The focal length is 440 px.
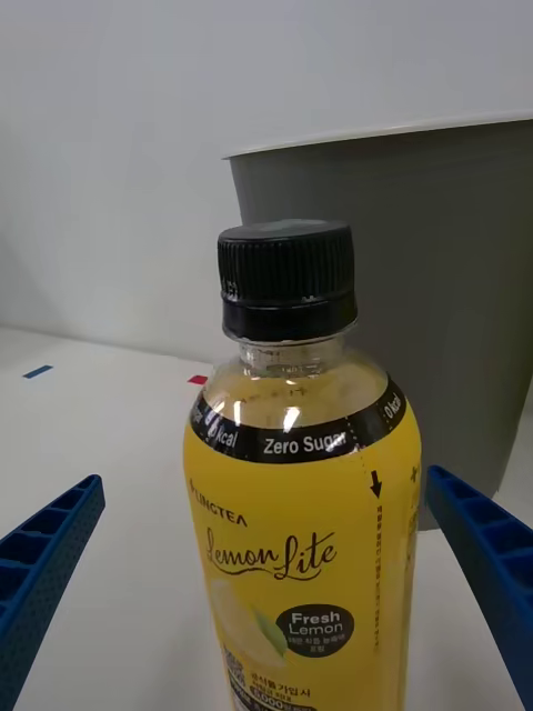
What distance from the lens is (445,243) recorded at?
18.8 cm

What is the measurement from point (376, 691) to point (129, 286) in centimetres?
52.4

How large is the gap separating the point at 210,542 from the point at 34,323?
71.8cm

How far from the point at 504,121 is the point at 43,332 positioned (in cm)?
71.5

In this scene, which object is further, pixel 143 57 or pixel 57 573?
pixel 143 57

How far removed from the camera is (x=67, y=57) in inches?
17.95

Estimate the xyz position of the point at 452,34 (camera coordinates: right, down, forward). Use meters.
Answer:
(0.128, -0.219, 0.294)

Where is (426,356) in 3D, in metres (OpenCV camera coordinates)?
(0.081, 0.000, 0.218)

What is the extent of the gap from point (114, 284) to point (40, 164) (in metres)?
0.17

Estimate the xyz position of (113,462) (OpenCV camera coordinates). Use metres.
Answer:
(-0.130, 0.092, 0.374)

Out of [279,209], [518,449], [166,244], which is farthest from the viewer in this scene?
[166,244]

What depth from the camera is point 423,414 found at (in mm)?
236

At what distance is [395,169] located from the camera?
0.17m

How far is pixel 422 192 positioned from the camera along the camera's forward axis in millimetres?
177

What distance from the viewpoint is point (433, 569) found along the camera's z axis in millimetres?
249

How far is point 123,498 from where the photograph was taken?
331 millimetres

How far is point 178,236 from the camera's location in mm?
490

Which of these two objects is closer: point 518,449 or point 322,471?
point 322,471

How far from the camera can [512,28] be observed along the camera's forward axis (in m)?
0.28

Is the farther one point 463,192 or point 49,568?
point 463,192

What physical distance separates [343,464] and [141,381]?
45.7 cm

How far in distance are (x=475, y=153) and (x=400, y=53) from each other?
0.661 ft

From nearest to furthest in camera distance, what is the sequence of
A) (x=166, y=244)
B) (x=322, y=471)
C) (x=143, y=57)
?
1. (x=322, y=471)
2. (x=143, y=57)
3. (x=166, y=244)
